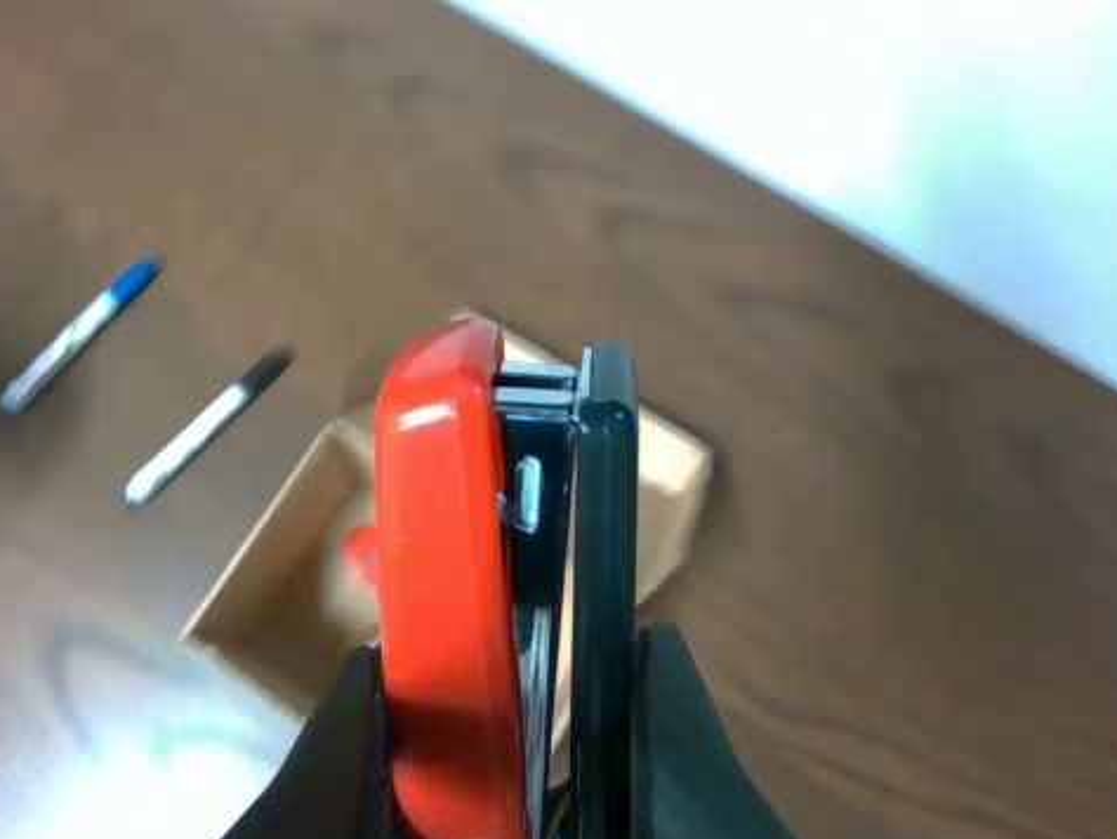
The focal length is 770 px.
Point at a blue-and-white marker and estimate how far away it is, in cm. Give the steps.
Pixel: (69, 342)
Opposite edges: (2, 410), (152, 260)
Size in the image = sqrt((152 - 2)^2 + (410 - 260)^2) = 212 px
Physical size ≈ 14.7 cm
Depth = focal length * physical size / size in the image = 770 * 14.7 / 212 = 53.4 cm
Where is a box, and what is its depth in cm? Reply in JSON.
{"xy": [283, 621], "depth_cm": 48.6}
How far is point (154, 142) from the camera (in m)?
0.601
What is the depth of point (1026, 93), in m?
0.417
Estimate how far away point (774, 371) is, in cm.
54.2
